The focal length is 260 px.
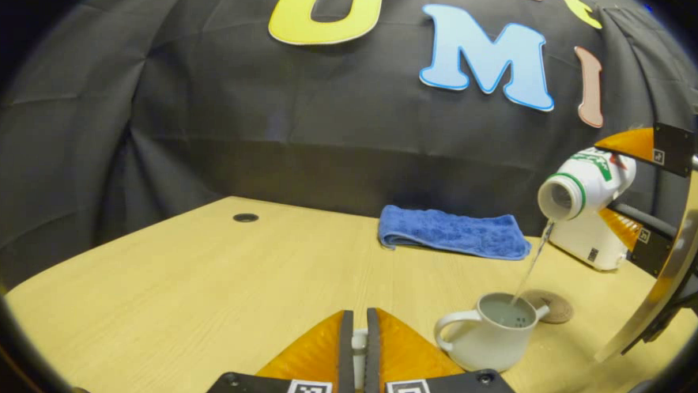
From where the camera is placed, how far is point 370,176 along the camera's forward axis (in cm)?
63.6

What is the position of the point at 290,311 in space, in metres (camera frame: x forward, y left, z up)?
(0.249, 0.067, -0.145)

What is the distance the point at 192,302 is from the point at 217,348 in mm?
86

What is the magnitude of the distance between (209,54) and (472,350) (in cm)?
93.2

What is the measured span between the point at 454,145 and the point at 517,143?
0.186m

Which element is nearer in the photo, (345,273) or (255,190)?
(345,273)

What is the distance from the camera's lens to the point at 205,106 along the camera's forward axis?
2.015ft

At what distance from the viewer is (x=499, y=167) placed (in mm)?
567

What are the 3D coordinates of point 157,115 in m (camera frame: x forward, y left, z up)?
(0.612, 0.640, 0.312)

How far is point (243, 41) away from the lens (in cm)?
55.8

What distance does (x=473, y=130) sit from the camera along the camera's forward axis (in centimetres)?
56.1

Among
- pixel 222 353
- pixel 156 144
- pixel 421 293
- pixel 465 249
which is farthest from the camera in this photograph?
pixel 156 144

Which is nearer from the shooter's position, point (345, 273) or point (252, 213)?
point (345, 273)

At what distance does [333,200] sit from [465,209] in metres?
0.357

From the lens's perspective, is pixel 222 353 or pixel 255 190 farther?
pixel 255 190

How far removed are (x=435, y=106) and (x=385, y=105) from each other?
0.127 meters

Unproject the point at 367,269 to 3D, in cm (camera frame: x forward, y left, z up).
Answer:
(37.4, -2.9, -12.9)

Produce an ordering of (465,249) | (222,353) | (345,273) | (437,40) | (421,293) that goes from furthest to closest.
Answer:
1. (437,40)
2. (465,249)
3. (345,273)
4. (421,293)
5. (222,353)

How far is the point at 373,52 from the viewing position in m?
0.563

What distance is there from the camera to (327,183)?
2.164 ft

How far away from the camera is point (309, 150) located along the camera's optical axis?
630 millimetres

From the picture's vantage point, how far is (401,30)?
1.781 ft

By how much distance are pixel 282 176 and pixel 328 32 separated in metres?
0.482
